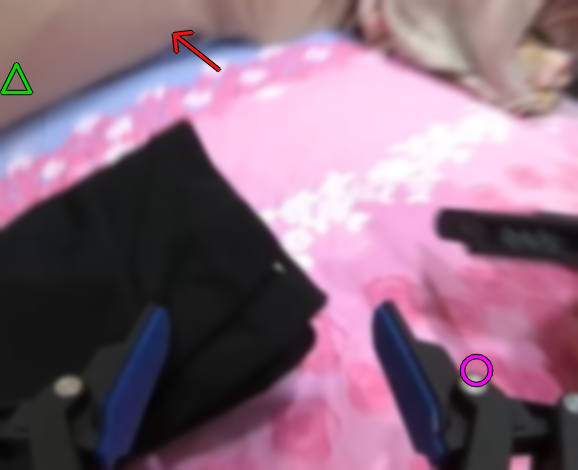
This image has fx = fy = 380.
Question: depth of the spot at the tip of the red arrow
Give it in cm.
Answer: 46.6cm.

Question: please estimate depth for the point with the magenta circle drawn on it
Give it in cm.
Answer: 19.2cm.

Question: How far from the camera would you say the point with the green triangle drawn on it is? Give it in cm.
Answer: 34.2cm.

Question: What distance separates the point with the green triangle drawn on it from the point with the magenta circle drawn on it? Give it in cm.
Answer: 54.4cm.

